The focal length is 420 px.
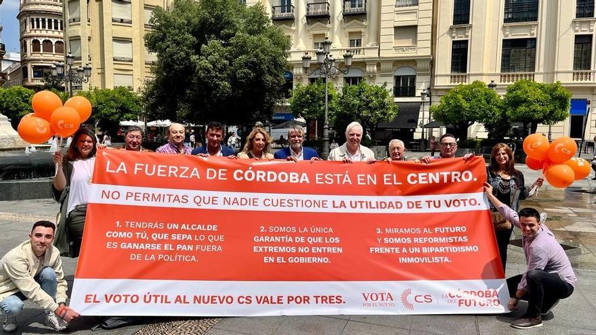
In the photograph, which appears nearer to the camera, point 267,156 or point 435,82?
point 267,156

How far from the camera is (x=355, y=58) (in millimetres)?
34344

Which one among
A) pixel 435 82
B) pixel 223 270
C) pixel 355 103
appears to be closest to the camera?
pixel 223 270

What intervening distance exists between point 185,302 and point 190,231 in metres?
0.64

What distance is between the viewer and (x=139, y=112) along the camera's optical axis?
123 feet

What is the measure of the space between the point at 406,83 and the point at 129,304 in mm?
32706

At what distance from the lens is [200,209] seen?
397cm

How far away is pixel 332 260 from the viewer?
399cm

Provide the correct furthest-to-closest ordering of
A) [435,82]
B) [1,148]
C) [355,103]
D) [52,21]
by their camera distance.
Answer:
[52,21], [435,82], [355,103], [1,148]

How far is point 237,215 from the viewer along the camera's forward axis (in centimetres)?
400

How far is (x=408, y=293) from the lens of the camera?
3951 mm

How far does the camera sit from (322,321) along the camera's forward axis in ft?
12.5

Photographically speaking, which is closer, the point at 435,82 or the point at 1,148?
the point at 1,148

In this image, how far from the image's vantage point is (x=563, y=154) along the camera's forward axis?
14.5ft

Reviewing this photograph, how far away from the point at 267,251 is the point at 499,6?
3352cm

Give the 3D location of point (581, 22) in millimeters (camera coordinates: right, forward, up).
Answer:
(19707, 28969, 10077)

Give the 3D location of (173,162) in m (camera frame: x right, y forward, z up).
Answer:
(-1.23, 4.09, 0.05)

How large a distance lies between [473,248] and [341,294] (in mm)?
1412

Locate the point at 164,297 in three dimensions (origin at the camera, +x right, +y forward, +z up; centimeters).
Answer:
(-120, 375, -117)

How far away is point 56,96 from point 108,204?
4.71ft

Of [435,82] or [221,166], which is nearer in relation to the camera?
[221,166]

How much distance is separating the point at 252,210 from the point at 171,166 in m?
0.90

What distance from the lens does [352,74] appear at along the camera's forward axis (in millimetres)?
35062
